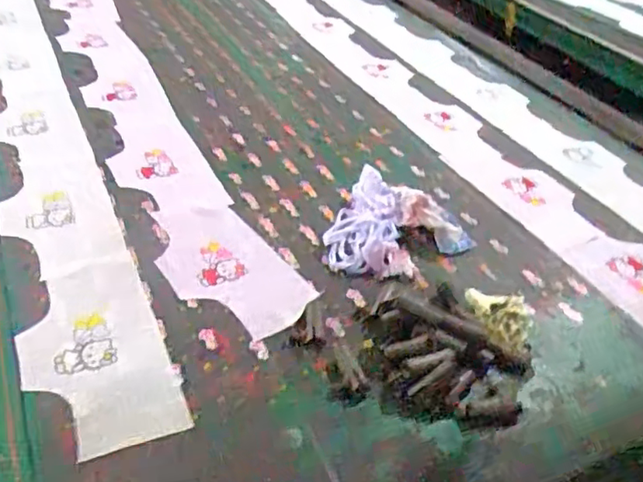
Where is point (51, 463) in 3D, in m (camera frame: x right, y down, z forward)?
(-0.270, 0.224, 0.612)

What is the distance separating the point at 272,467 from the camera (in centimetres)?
64.6

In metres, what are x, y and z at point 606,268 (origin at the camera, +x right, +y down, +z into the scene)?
(0.433, 0.042, 0.914)

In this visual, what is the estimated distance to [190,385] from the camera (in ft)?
2.243

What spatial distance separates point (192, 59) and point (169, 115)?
0.364 metres

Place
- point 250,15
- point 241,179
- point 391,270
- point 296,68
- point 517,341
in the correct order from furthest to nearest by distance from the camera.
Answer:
point 250,15
point 296,68
point 241,179
point 391,270
point 517,341

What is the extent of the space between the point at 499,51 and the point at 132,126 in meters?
1.043

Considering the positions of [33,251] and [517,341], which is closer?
[517,341]

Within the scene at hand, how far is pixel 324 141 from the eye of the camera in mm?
1237

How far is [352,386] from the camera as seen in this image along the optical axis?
69.1 cm

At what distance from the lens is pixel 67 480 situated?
605mm

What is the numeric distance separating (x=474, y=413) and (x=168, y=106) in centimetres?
77.6

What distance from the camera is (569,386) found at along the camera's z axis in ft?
2.343

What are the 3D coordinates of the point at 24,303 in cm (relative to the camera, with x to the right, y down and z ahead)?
(-37.1, 7.9, 77.0)

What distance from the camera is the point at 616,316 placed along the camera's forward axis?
2.718 feet

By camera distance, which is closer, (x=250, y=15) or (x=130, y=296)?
(x=130, y=296)

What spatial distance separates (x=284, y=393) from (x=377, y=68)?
97.1 centimetres

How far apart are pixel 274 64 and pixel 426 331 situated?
90.7cm

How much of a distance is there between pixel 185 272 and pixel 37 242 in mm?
227

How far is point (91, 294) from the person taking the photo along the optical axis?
31.13 inches

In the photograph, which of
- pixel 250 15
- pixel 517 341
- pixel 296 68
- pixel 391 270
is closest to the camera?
pixel 517 341

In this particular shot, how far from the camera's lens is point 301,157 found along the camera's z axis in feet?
3.596

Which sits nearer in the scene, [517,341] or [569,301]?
[517,341]
